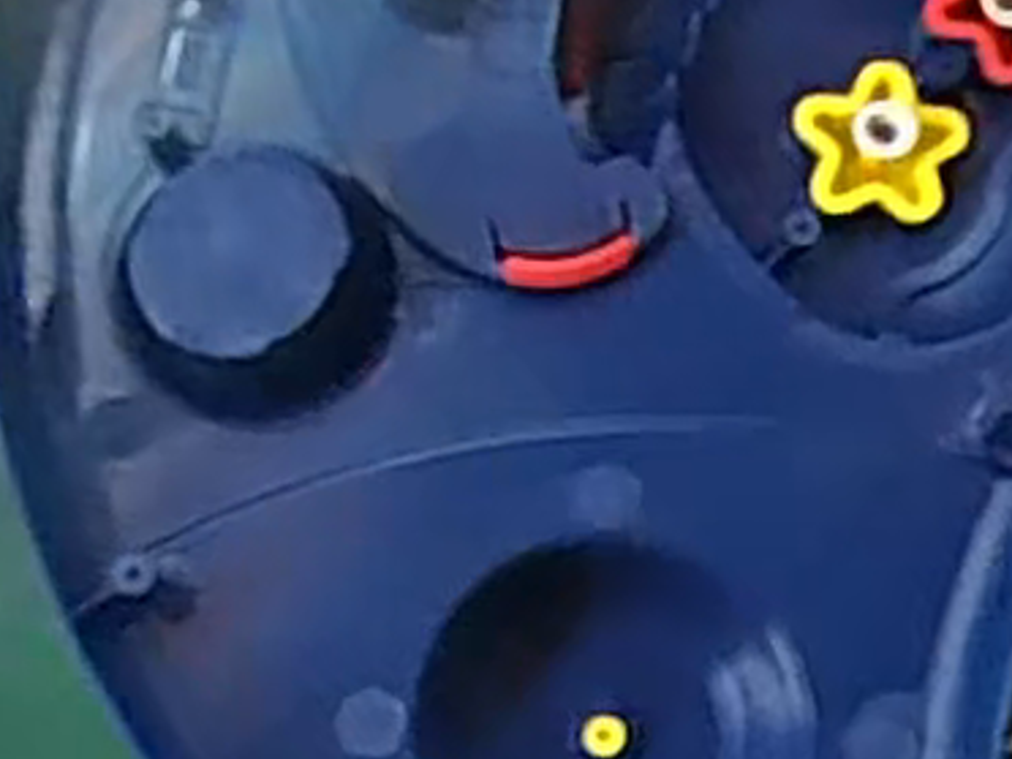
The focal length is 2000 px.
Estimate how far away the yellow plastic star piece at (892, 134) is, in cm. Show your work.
Endpoints: (791, 131), (972, 131)
Real span ≈ 2.9 cm
Span in pixels = 972 - 791 = 181 px
Depth = focal length * real span / span in pixels = 2000 * 2.9 / 181 = 32.0 cm
